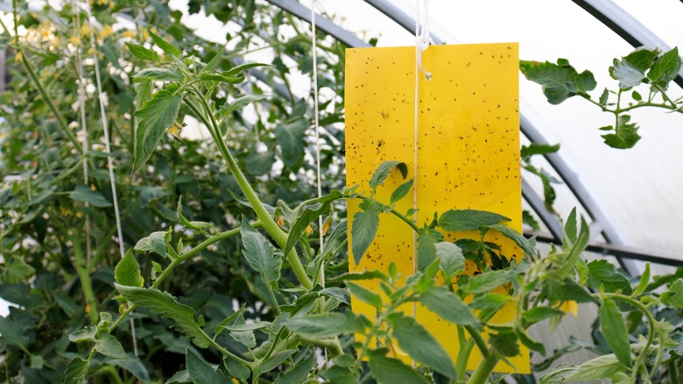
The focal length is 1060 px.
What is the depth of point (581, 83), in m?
0.730
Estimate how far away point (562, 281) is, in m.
0.570
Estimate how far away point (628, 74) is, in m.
0.709
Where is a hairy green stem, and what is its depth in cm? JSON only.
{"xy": [249, 191], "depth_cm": 72.7}
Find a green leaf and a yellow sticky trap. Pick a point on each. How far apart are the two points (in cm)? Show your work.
Green leaf: pixel (167, 310), depth ≈ 67.1 cm
Yellow sticky trap: pixel (443, 153), depth ≈ 74.8 cm
Difference across the image ≈ 20.8 cm
Depth difference = 74.8 - 67.1 = 7.7 cm
Total distance = √(difference across the image² + depth difference²) = √(20.8² + 7.7²) = 22.2 cm
